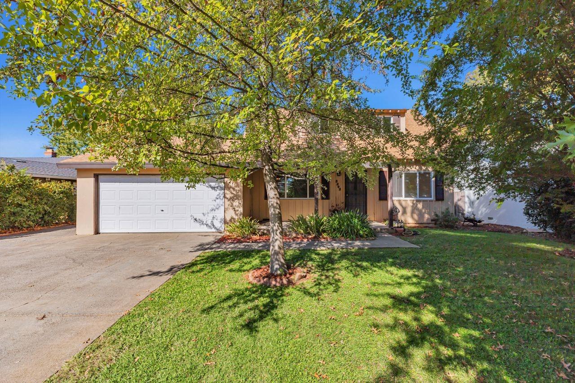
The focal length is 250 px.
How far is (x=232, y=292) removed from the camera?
4.28 meters

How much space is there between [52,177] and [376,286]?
18.3 metres

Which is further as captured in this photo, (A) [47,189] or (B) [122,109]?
(A) [47,189]

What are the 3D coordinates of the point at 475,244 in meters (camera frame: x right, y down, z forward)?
(5.77, 1.61, 7.56)

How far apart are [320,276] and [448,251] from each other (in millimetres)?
4105

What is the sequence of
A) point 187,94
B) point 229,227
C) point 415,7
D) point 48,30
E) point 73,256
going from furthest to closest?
point 229,227, point 73,256, point 187,94, point 415,7, point 48,30

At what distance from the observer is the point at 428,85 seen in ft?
17.9

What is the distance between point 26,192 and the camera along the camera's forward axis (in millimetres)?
10820

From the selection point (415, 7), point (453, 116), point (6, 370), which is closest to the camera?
point (6, 370)

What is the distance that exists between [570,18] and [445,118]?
6.92ft

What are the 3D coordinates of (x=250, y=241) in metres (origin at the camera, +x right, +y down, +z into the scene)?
(-1.21, 1.65, 8.13)

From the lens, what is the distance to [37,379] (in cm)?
235

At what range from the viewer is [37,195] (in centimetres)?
1130

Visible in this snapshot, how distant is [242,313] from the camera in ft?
11.8

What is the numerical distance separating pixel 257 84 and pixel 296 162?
5.79 ft

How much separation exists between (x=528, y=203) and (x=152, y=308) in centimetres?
1206

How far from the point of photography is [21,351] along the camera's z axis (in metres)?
2.75

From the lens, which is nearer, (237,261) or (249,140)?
(249,140)

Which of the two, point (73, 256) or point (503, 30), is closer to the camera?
point (503, 30)

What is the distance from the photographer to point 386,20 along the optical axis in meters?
3.36

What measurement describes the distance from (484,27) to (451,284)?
4.12 metres

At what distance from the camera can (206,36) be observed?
3.69m

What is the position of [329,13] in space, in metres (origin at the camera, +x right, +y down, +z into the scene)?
(0.61, -2.58, 3.57)
